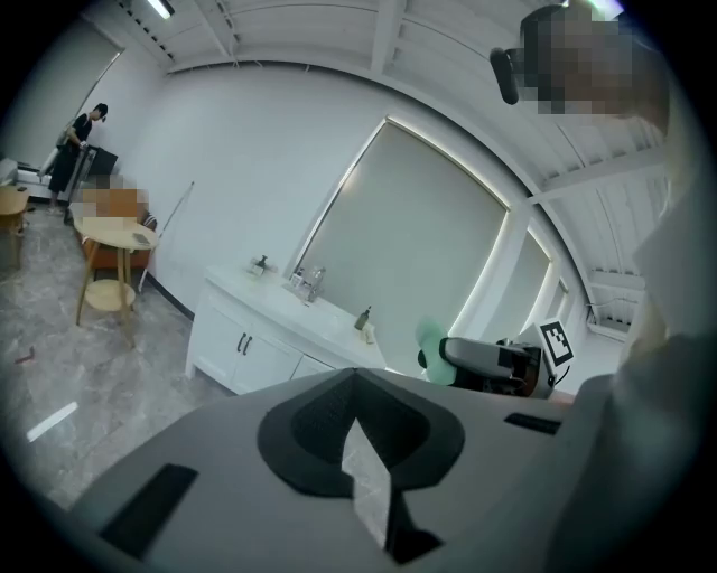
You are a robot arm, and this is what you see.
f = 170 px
Prompt: Depth of the spot at pixel (352, 387) from the viewer?
Response: ~9.7 centimeters

Prompt: In this picture, how far from the camera is the spot at pixel (402, 323)?
Response: ~149.0 centimeters

Prompt: Depth reading at the spot at pixel (422, 186)?
Response: ~135.5 centimeters

Prompt: How far from the camera would you say the spot at pixel (491, 335) is?
Response: ~154.4 centimeters

Prompt: How far away does the spot at pixel (467, 367) sit from the point where this was shot?
Response: ~13.5 centimeters

